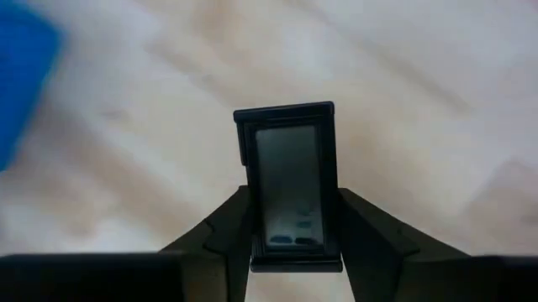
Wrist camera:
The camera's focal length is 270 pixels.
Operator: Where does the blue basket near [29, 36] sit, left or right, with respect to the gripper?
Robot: left
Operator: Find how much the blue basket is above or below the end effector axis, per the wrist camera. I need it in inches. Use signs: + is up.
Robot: +2.6
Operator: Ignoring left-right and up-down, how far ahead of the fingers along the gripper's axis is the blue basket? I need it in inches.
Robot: 4.5
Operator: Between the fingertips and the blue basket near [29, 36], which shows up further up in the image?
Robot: the blue basket near [29, 36]
